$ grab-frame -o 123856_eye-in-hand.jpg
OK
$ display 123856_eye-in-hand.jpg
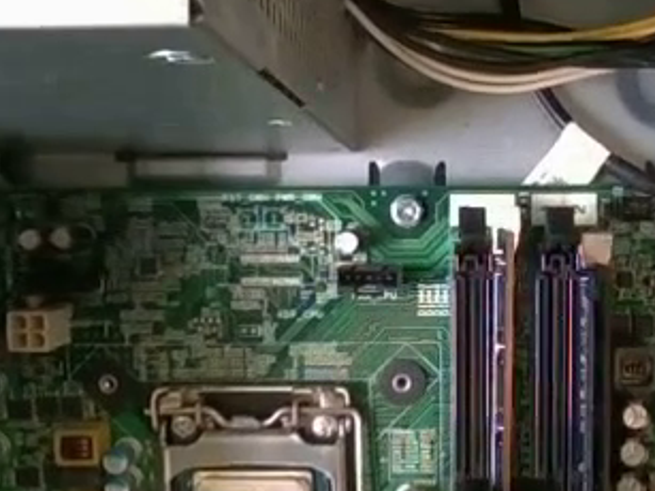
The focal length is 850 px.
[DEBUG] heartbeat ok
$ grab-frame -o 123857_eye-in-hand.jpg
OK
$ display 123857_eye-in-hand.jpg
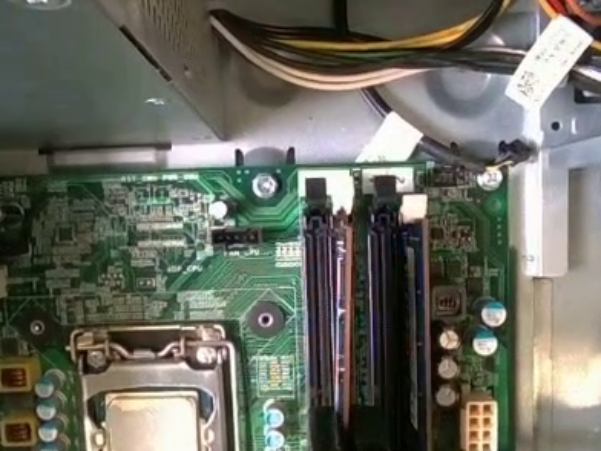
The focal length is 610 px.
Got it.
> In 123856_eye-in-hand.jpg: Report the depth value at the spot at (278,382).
21.6cm
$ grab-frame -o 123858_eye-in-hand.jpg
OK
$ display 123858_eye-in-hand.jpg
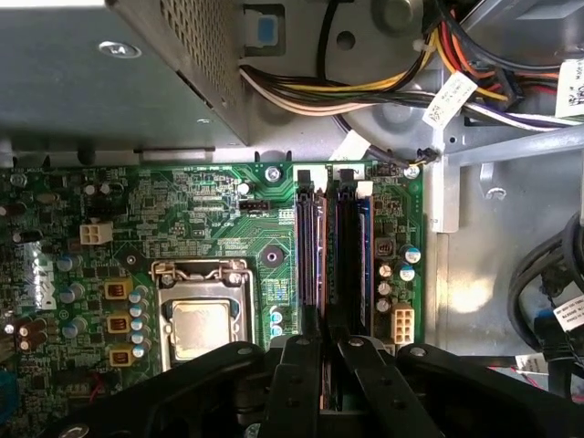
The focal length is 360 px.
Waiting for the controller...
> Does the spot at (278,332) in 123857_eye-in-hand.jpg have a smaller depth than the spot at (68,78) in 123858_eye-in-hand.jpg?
no
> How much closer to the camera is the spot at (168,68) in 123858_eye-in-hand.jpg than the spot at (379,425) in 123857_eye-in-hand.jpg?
7.8cm
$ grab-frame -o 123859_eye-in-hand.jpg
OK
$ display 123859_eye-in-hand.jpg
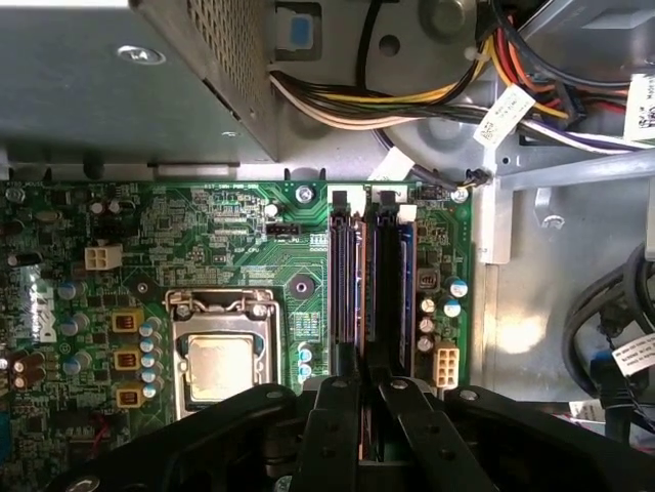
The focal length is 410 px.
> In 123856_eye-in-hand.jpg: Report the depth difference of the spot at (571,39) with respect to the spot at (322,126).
4.8cm
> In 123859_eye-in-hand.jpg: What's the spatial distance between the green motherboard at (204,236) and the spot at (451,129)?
12.9cm
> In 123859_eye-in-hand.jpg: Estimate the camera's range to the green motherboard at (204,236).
18.8cm
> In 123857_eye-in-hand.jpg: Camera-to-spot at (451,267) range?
19.7cm
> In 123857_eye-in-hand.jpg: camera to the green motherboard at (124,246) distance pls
19.6cm
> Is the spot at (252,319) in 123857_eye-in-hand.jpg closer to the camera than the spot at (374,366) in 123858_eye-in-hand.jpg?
no
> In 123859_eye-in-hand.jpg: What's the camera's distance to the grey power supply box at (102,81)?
6.9cm
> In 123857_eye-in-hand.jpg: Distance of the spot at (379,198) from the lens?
17.9cm
